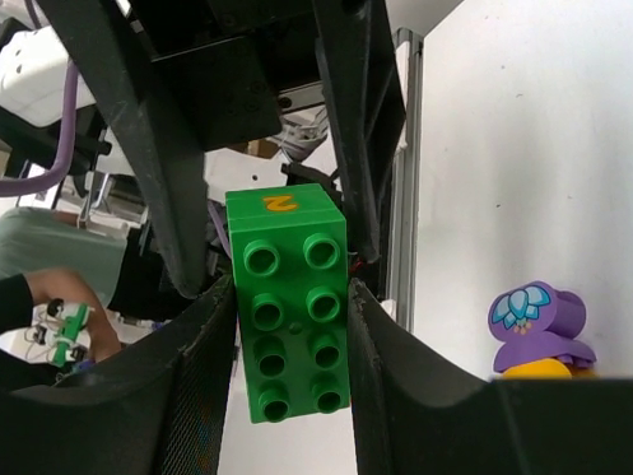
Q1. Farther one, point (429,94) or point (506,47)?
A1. In terms of distance to the camera, between point (429,94) and point (506,47) the larger belongs to point (429,94).

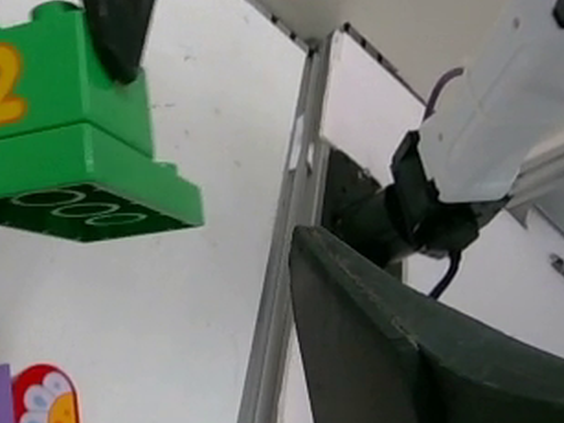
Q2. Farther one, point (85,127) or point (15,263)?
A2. In terms of distance to the camera, between point (85,127) and point (15,263) the larger belongs to point (15,263).

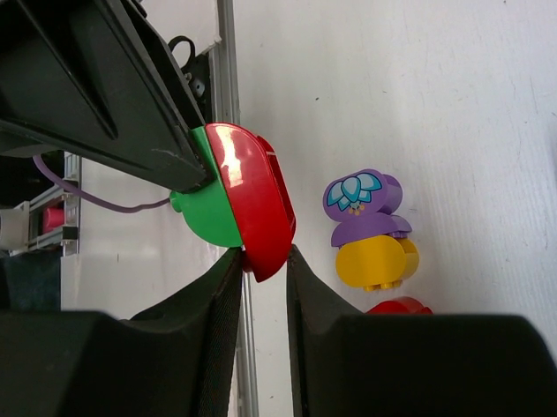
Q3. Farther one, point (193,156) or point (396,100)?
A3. In terms of distance to the camera, between point (193,156) and point (396,100) the larger belongs to point (396,100).

